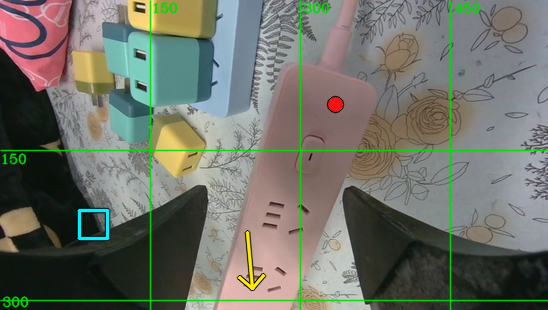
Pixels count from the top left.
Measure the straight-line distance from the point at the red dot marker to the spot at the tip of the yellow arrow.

10.4 centimetres

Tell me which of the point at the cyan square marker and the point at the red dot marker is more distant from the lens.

the point at the cyan square marker

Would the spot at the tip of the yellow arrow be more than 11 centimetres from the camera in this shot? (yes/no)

yes

